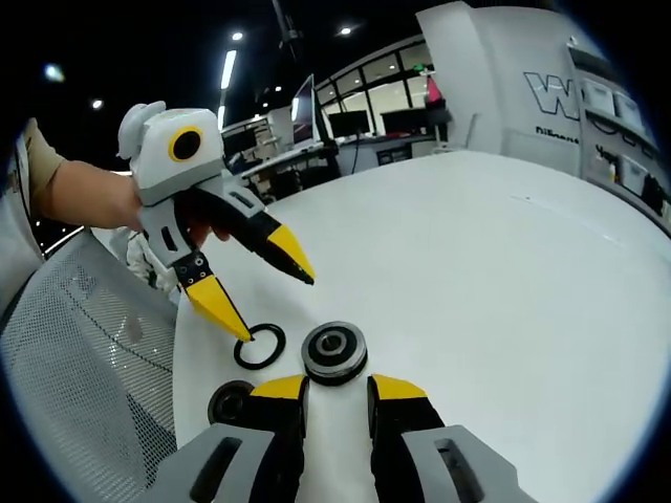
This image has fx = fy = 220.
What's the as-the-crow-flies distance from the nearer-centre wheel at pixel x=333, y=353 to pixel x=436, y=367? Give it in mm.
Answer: 67 mm.
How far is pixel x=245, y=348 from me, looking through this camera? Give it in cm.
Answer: 16.7 cm.
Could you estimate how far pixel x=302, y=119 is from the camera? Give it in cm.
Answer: 63.5 cm.
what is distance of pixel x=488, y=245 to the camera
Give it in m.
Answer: 0.212 m.
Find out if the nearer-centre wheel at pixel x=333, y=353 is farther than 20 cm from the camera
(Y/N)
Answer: N.
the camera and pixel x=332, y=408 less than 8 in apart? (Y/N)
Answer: Y.
